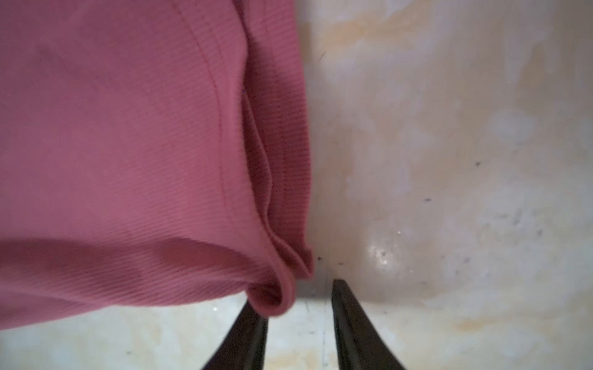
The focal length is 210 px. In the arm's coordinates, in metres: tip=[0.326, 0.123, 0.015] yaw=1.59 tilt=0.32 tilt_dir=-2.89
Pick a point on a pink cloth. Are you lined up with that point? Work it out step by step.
Pink cloth: pixel (155, 178)
Spot straight below the gripper: (298, 290)
Offset right in the picture ~ -0.055 m
Offset up in the picture ~ 0.053 m
Picture right, in the arm's axes = (cos(yaw), sin(yaw)) = (cos(1.59), sin(1.59)) = (-0.019, 1.000)
Picture up, in the arm's axes = (-sin(yaw), cos(yaw)) = (-1.000, -0.019)
Move = offset right * picture right + offset up * picture up = -0.055 * (-0.019, 1.000) + 0.053 * (-1.000, -0.019) = (-0.052, -0.056) m
Goal = tip + move = (0.326, 0.123) + (-0.052, -0.056) = (0.274, 0.067) m
Distance to move = sqrt((-0.052)**2 + (-0.056)**2) = 0.076 m
Lined up (within 0.02 m)? 0.076 >= 0.02, so no
